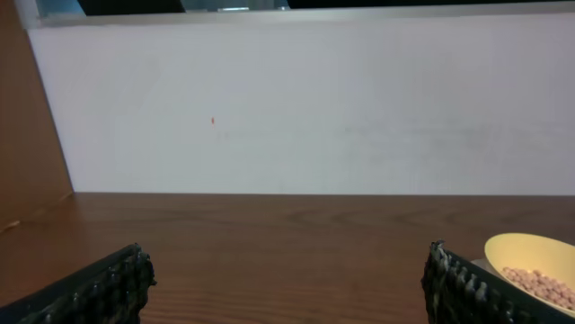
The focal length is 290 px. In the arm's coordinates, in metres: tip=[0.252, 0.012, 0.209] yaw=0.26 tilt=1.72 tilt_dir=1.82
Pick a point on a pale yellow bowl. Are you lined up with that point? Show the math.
Pale yellow bowl: at (530, 252)
Where the gripper would land if lowered straight down: below the picture
Offset right in the picture: about 0.276 m
Offset up in the picture: about 0.205 m
Picture right, in the arm's axes = (cos(yaw), sin(yaw)) = (cos(0.26), sin(0.26)) = (0.966, 0.257)
Picture up, in the arm's axes = (-sin(yaw), cos(yaw)) = (-0.257, 0.966)
Move = offset right * picture right + offset up * picture up = 0.276 * (0.966, 0.257) + 0.205 * (-0.257, 0.966) = (0.214, 0.269) m
New position = tip + move = (0.252, 0.012) + (0.214, 0.269) = (0.466, 0.281) m
Distance to move = sqrt(0.214^2 + 0.269^2) = 0.344 m
Lined up (within 0.02 m)? 0.344 >= 0.02, so no
